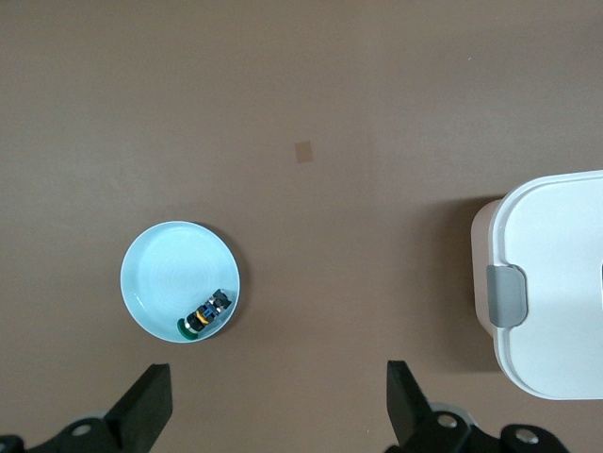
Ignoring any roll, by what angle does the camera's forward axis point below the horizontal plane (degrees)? 84°
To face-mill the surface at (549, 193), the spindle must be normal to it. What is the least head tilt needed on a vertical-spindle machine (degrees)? 2°
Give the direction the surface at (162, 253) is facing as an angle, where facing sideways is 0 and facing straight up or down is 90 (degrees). 88°
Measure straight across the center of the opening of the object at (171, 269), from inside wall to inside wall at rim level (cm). 17 centimetres
